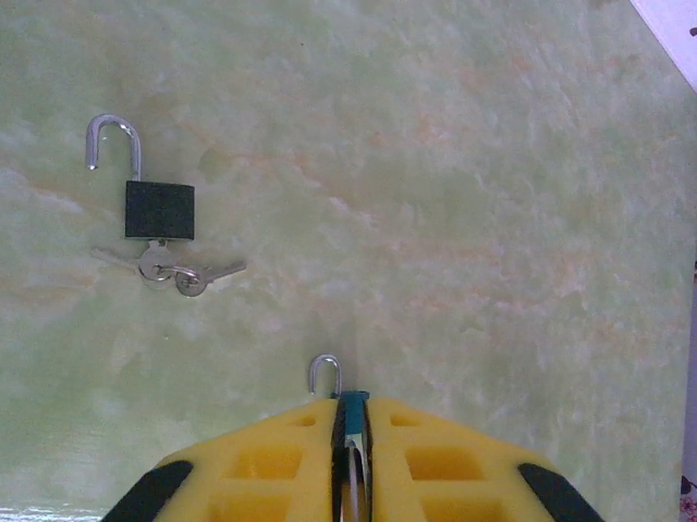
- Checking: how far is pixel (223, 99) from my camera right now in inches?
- Depth: 9.6 inches.
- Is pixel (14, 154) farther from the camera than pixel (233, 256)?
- No
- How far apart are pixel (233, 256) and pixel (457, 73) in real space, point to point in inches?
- I'd say 9.7 inches.
